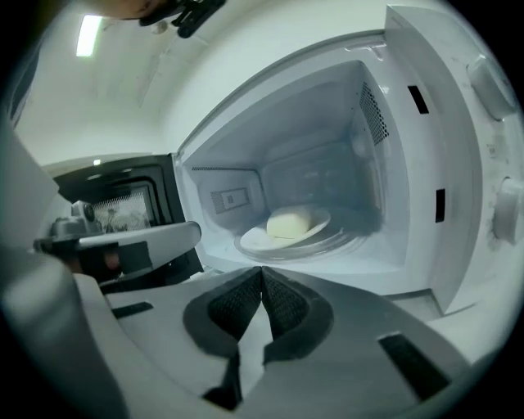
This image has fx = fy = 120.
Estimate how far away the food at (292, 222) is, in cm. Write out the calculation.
Actual span ≈ 6.8 cm
Endpoints: (267, 222), (311, 222)
Apparent span = 311 − 267 = 44 px
Distance from the camera = focal length × actual span ÷ apparent span = 120 × 6.8 ÷ 44 = 18.5 cm
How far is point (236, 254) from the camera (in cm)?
19.2
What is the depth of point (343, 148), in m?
0.257
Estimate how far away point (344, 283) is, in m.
0.094
